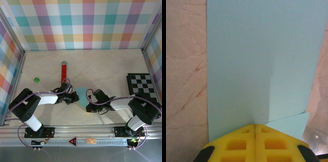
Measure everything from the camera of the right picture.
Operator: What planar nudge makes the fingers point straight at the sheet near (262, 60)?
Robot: Right: 0.2 in, up: 1.9 in
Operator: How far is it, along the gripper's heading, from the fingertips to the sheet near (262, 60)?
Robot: 0.5 in
